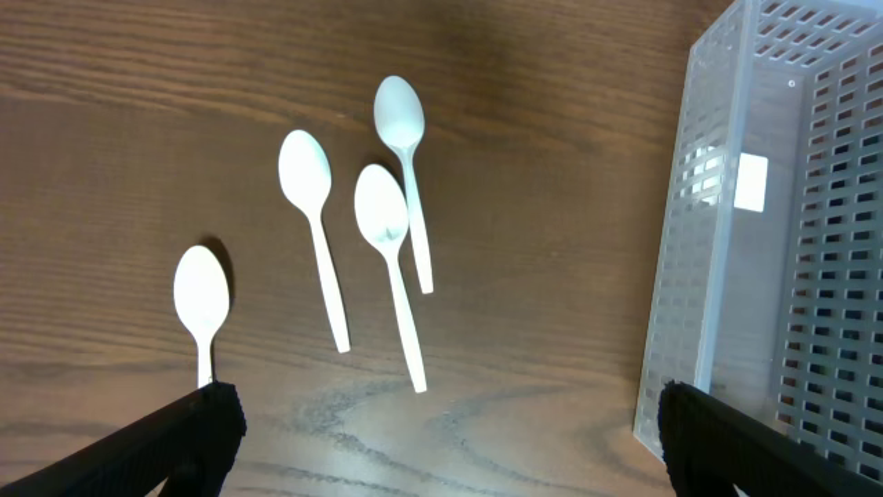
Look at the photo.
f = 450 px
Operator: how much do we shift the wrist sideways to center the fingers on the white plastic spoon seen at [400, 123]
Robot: 3.3 cm to the left
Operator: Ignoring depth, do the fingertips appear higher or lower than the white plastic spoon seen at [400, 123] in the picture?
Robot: lower
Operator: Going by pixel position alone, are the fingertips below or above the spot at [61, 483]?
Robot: above
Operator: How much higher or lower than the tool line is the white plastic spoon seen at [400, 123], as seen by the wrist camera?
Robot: 0.9 cm up
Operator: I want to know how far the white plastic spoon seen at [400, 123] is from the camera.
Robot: approximately 33.7 cm
